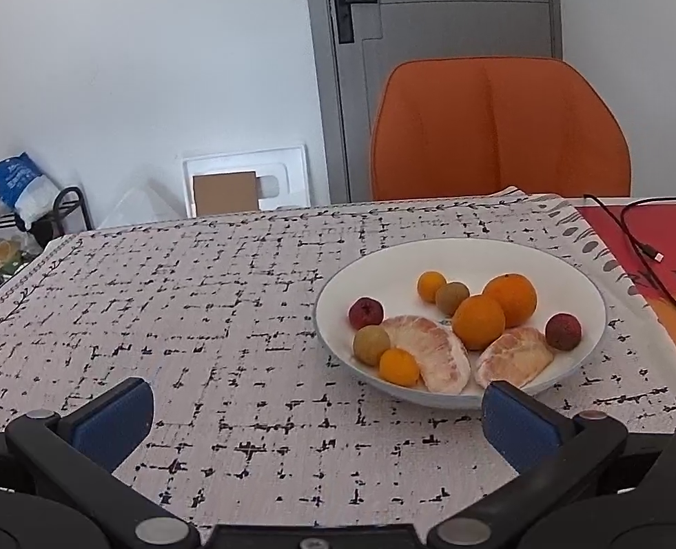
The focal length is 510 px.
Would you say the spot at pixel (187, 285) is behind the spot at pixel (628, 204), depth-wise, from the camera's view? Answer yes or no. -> no
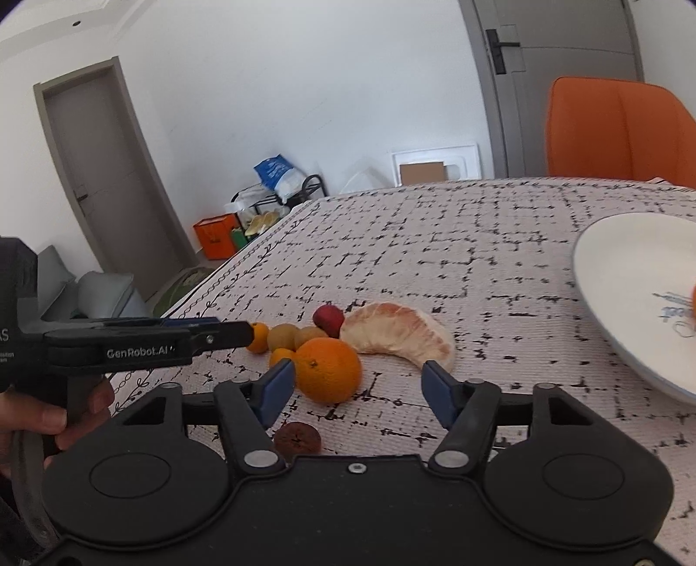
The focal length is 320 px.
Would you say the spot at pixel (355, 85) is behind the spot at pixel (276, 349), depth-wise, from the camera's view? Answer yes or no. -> yes
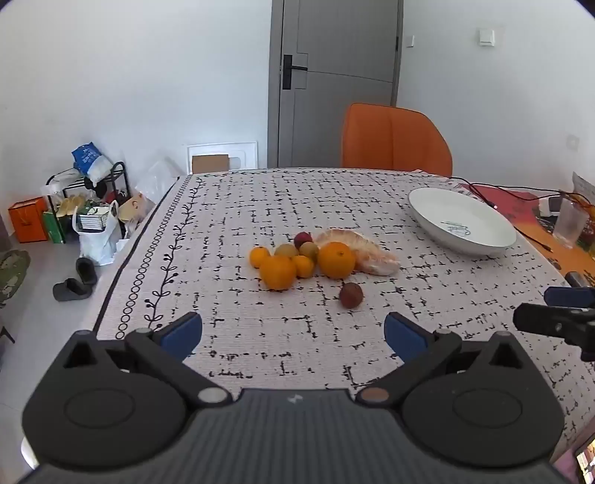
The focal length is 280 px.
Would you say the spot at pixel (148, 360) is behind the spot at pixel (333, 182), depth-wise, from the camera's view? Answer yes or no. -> no
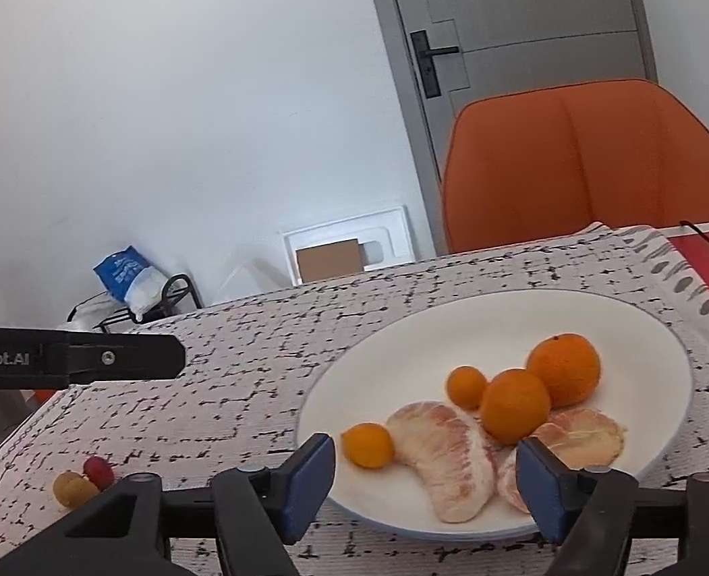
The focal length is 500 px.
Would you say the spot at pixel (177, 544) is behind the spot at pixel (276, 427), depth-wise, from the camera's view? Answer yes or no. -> no
